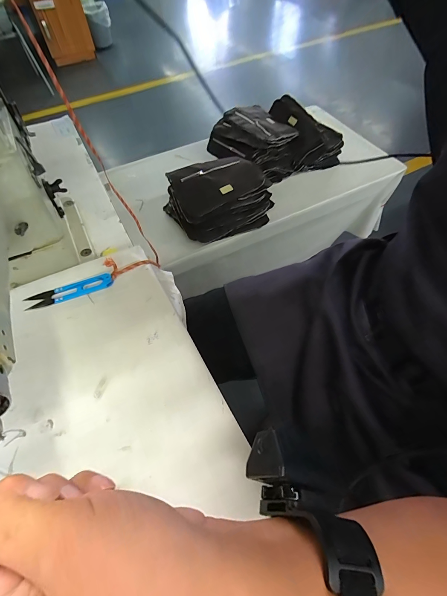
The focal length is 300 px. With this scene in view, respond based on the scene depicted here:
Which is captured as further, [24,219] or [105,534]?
[24,219]

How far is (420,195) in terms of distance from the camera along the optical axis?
0.33 m

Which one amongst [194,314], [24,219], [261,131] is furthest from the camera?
[261,131]

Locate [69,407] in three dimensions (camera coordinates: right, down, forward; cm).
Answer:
(-14.9, 10.6, 28.7)

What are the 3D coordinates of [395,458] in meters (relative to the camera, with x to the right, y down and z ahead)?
(0.205, 0.192, 0.355)

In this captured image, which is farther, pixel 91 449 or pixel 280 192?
pixel 280 192

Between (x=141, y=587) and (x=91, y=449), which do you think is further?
(x=91, y=449)

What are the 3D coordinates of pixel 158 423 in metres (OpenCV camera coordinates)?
(-0.060, 0.117, 0.277)

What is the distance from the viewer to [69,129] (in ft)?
2.12

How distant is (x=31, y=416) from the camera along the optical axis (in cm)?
28.2

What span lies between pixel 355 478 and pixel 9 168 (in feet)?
1.68

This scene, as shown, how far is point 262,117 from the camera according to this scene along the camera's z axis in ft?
2.74

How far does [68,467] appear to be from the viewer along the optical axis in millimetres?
257

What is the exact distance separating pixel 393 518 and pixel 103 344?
11.46 inches

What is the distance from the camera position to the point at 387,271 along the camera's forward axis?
39.1cm

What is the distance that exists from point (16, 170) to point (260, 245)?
599 mm

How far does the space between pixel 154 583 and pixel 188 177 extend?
675mm

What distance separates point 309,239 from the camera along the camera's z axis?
918 millimetres

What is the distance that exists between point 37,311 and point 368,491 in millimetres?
439

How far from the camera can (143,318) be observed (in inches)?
13.40

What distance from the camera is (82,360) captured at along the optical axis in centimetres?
31.5

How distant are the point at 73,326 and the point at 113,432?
0.13 metres

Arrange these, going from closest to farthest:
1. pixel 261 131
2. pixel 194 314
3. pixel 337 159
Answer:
pixel 194 314 < pixel 261 131 < pixel 337 159
